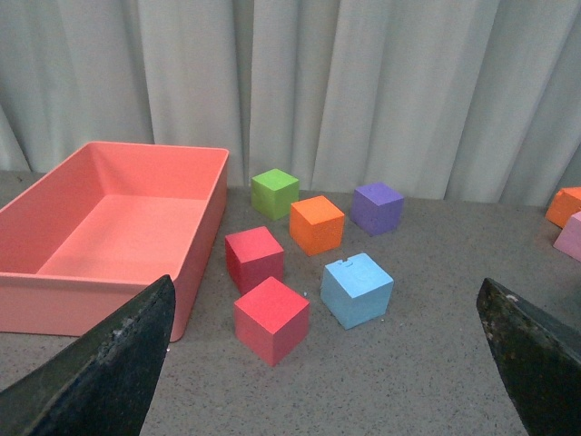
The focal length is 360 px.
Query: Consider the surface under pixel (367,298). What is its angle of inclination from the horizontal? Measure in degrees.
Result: 89 deg.
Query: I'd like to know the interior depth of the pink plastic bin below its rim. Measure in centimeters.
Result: 10 centimeters.
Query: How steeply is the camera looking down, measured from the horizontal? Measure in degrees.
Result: 33 deg.
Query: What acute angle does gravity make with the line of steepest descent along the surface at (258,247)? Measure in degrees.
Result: 90 deg.
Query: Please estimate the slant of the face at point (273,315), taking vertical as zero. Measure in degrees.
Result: 88 deg.
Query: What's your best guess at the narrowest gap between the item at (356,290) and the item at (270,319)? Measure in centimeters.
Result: 5 centimeters.
